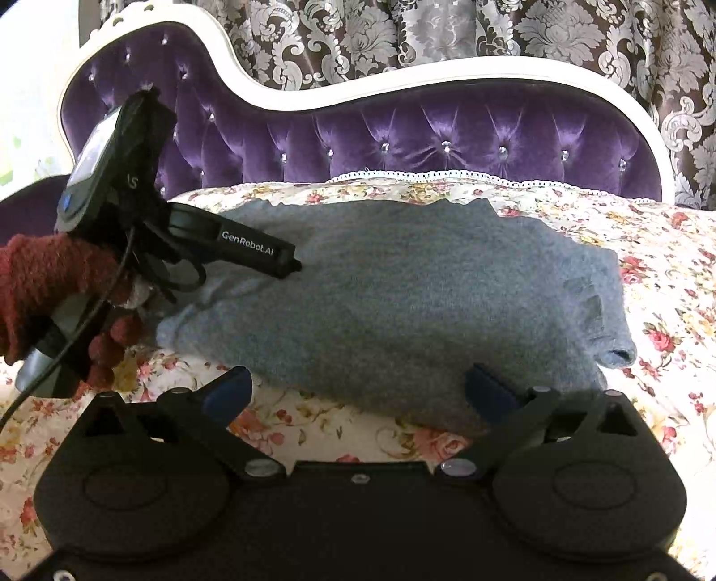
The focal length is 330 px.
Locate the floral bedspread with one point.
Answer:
[662, 250]

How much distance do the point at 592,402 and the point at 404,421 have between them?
7.7 cm

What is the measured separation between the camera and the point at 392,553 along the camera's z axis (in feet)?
0.131

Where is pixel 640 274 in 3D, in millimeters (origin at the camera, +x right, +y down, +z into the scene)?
(220, -17, 197)

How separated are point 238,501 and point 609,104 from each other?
57.8 centimetres

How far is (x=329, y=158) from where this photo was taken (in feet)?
1.718

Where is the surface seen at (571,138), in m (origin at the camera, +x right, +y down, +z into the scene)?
(0.296, -0.224, 0.368)

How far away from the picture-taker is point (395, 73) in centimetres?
44.5

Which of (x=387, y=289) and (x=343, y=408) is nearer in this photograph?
(x=343, y=408)

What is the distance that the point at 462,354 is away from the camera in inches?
5.64

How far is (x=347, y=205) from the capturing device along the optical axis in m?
0.336

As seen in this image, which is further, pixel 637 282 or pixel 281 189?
pixel 281 189

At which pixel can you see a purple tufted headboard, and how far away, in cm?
(447, 130), 43.1 cm

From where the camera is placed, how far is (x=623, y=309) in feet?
0.484

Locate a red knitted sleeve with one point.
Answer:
(40, 286)

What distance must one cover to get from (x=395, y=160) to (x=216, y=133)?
1.164 feet

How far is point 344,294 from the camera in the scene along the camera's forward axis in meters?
0.197

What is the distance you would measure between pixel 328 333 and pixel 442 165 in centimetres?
37.8

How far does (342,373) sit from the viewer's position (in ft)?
0.477

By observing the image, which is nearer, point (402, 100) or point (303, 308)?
point (303, 308)

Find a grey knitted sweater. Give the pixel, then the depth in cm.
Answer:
(402, 294), 18.8 cm
